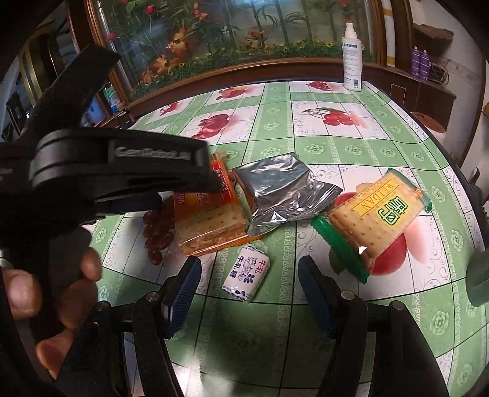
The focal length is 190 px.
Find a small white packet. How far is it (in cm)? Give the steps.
Location: (241, 283)
Opposite edges: (232, 266), (261, 281)
Size in the image = √((261 - 232)² + (281 - 266)²) = 33 px
Actual size ≈ 2.1 cm
Distance = focal length × actual size / size in the image = 190 × 2.1 / 33 = 12.1 cm
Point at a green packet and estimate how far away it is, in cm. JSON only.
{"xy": [391, 211], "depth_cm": 11.0}
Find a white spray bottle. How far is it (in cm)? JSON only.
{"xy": [352, 83], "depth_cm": 30.4}
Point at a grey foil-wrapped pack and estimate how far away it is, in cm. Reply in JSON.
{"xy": [286, 192], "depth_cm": 13.5}
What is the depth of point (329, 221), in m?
0.124
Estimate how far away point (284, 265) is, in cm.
12.6
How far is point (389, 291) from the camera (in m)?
0.094
